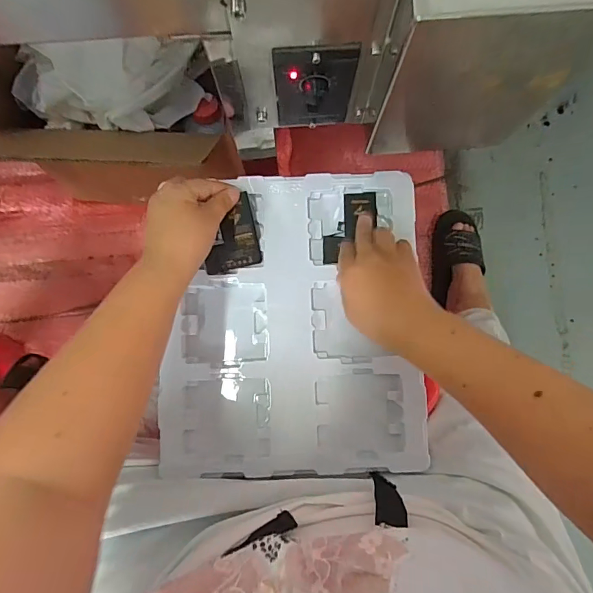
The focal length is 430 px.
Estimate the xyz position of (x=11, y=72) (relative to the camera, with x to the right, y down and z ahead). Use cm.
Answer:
(-44.4, -34.9, 66.2)

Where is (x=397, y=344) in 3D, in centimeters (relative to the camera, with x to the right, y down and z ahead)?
(8.2, 3.9, 34.4)

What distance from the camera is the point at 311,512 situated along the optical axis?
334mm

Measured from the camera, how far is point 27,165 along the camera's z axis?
92.0 cm

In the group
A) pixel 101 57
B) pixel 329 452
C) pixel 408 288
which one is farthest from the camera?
pixel 101 57

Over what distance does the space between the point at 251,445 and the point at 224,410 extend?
1.85 inches

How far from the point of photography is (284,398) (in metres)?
0.448

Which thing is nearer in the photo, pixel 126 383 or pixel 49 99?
pixel 126 383

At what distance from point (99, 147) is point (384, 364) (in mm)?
527

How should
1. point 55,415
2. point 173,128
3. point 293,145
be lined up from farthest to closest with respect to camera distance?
1. point 293,145
2. point 173,128
3. point 55,415

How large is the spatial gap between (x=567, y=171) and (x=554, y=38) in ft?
1.031

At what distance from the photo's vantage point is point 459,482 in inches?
17.01

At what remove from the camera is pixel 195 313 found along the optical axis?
18.23 inches

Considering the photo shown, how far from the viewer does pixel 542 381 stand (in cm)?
28.5

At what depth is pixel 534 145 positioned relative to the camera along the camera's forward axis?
38.85 inches

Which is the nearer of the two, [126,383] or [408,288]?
[126,383]

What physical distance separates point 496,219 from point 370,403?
2.409ft

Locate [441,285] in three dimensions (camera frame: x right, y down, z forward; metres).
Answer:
(0.319, -0.023, 0.934)

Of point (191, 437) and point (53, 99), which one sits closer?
point (191, 437)

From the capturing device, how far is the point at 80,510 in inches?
9.35

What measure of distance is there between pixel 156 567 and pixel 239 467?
0.115m

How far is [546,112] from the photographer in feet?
3.252

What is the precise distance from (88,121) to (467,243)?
0.757 metres
